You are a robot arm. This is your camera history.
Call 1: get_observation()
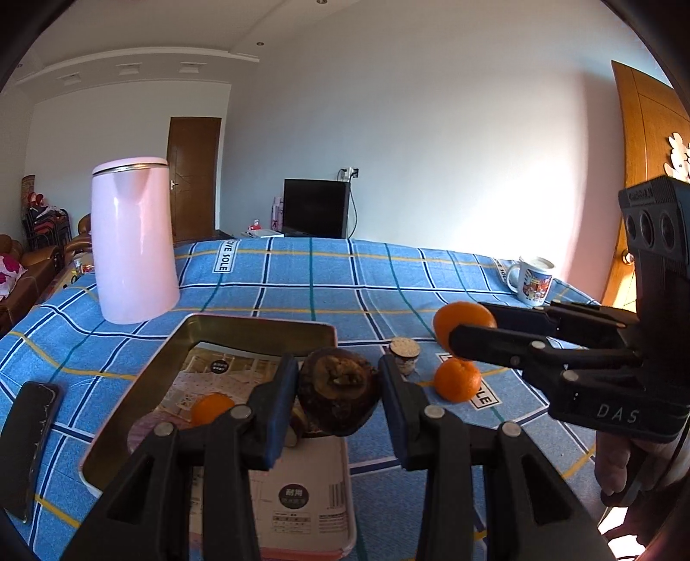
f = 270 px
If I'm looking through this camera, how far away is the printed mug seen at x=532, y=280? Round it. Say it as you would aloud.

forty-seven centimetres

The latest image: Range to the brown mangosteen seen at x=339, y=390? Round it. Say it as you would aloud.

ten centimetres

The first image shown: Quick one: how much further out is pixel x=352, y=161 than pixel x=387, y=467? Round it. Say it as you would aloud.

one hundred fifty-nine centimetres

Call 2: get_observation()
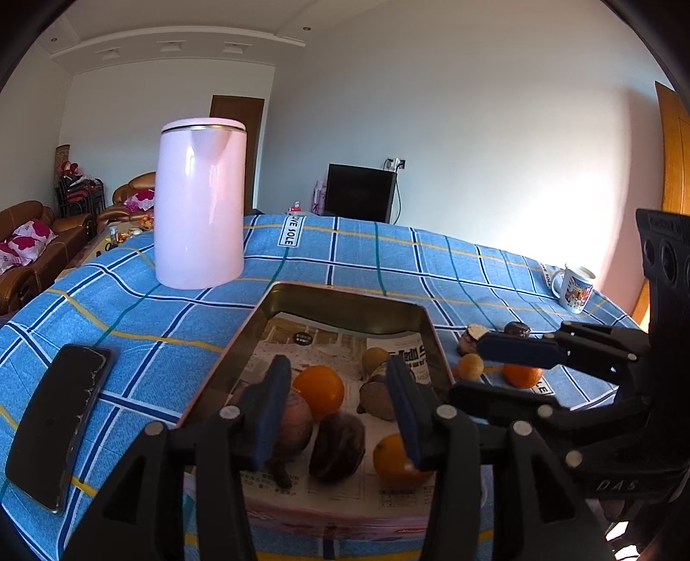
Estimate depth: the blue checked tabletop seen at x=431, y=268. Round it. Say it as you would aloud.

forty-six centimetres

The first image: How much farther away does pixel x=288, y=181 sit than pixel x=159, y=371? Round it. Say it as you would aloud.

one hundred eighty-nine centimetres

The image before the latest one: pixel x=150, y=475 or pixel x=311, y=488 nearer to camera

pixel x=150, y=475

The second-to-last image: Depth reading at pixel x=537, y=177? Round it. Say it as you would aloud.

ninety centimetres

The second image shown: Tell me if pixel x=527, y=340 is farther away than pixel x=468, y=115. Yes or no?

no

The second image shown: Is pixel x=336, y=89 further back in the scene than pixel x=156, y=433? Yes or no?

yes

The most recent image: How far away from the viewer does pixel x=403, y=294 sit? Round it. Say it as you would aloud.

thirty-eight centimetres

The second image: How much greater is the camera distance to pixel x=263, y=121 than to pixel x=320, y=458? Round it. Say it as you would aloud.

three hundred forty-eight centimetres

